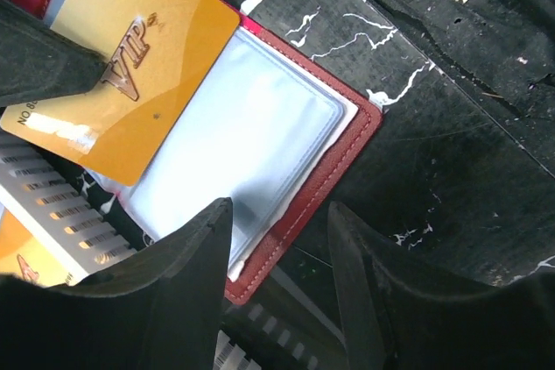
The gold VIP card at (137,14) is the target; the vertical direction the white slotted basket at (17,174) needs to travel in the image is up.
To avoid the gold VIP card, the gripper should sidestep right.
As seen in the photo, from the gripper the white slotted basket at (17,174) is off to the left.
